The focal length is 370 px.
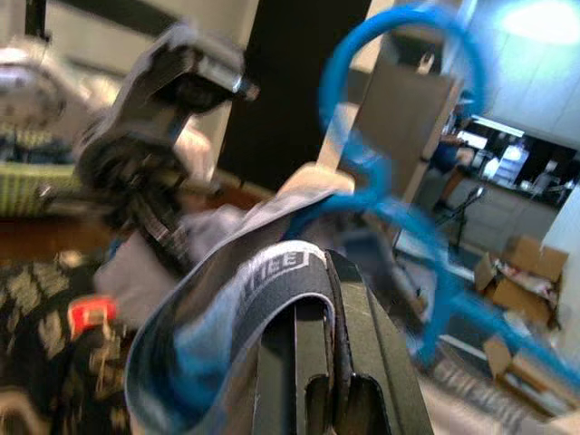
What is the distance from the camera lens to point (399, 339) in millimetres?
73

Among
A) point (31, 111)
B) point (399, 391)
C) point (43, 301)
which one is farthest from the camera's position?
point (43, 301)

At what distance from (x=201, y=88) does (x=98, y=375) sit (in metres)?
0.301

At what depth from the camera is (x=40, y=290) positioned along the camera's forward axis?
390 mm

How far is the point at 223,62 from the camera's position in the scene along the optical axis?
207 millimetres

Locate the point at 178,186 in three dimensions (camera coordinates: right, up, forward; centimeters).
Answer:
(-7.1, 1.6, 23.6)

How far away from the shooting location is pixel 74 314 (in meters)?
0.383

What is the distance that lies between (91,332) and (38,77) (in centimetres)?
25.0

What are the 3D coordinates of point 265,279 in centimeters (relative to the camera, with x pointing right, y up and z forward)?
(-0.6, -1.6, 8.7)

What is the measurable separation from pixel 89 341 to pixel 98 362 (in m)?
0.026

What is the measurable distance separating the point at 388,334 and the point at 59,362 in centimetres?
39.3

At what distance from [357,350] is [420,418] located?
0.049 feet

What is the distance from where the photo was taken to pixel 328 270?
89 millimetres

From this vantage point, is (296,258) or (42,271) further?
(42,271)

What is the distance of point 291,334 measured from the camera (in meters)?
0.072

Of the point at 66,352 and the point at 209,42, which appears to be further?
the point at 66,352

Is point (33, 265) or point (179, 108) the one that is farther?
point (33, 265)

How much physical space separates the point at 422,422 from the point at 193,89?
0.204 metres

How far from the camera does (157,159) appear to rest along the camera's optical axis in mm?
226

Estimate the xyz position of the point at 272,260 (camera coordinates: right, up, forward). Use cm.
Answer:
(-0.4, -1.2, 9.2)

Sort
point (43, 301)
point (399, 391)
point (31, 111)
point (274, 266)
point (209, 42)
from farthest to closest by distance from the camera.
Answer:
1. point (43, 301)
2. point (31, 111)
3. point (209, 42)
4. point (274, 266)
5. point (399, 391)

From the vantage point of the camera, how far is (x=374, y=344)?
69 millimetres

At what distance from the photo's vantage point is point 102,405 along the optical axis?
1.161 feet
